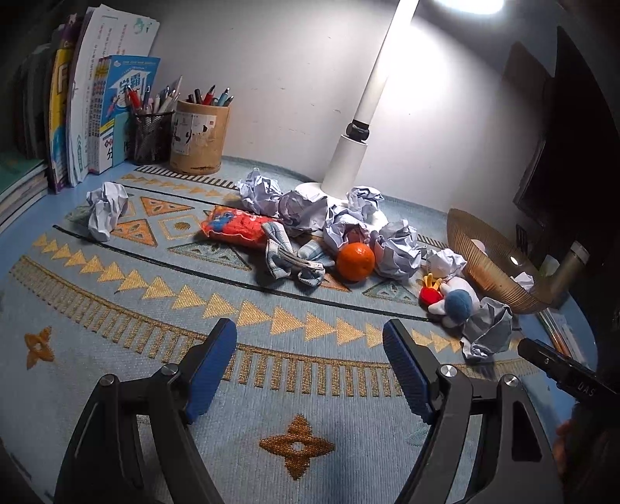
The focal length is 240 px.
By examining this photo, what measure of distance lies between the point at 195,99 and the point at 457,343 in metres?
0.512

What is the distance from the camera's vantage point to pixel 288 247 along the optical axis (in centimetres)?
22.4

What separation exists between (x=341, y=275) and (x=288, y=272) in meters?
0.065

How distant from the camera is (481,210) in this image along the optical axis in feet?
1.515

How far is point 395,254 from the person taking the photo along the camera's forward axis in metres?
0.250

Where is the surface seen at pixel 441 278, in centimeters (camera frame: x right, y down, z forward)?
(17.7, 2.6, 27.9)

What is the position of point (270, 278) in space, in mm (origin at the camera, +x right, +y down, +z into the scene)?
(-34, 18, 219)

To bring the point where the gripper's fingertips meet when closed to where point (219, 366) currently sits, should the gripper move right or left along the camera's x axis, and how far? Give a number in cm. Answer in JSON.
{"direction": "left", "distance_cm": 3.7}

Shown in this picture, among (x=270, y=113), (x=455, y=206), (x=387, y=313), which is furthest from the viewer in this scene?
(x=455, y=206)

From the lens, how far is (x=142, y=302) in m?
0.151

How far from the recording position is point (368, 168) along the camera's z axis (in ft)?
1.412

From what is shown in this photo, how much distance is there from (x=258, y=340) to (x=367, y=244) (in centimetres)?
15.8

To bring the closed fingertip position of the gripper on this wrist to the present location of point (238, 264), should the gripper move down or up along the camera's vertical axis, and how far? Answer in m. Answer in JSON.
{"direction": "up", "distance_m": 0.029}

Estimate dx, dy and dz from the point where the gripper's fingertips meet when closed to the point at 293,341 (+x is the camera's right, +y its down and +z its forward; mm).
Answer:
(-10, 28, 42)

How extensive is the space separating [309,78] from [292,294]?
0.368m

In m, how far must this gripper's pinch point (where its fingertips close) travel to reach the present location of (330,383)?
0.059

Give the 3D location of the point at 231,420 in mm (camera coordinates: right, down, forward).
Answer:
(-45, 96, 112)

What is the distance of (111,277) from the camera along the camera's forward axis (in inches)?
6.10

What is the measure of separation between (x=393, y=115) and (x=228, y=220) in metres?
0.355

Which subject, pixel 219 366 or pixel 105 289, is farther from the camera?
pixel 105 289

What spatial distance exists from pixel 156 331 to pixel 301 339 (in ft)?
0.360

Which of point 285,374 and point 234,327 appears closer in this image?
point 234,327

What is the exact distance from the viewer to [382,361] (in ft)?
0.582

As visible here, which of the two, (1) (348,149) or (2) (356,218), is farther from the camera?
(1) (348,149)

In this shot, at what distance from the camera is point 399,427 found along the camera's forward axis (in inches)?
5.14

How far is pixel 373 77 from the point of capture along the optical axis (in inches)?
10.57

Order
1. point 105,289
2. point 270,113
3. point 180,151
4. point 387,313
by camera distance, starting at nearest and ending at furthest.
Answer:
point 105,289
point 387,313
point 180,151
point 270,113
